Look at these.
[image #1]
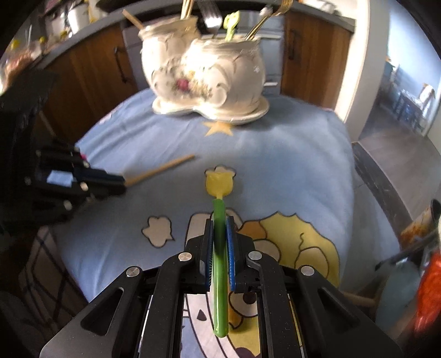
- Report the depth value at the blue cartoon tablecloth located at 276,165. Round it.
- 0.17 m
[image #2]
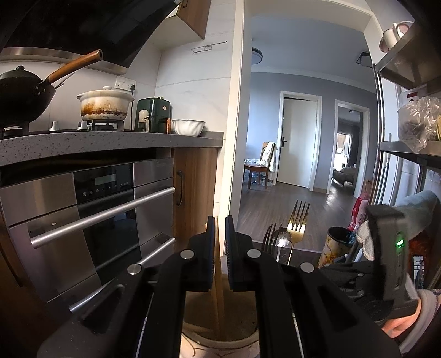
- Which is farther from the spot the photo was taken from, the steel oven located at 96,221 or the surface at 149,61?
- The surface at 149,61
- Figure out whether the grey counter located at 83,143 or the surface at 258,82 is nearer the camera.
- The grey counter located at 83,143
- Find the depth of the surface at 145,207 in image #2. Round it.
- 0.52 m
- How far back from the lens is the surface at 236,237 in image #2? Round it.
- 0.09 m
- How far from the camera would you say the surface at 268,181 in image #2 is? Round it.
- 3.37 m
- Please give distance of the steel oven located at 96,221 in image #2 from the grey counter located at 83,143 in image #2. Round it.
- 0.17 m
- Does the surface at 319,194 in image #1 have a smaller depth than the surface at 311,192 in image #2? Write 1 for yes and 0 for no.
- 1
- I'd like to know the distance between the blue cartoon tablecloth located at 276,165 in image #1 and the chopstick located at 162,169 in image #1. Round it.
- 0.12 m
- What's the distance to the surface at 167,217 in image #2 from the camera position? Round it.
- 0.64 m
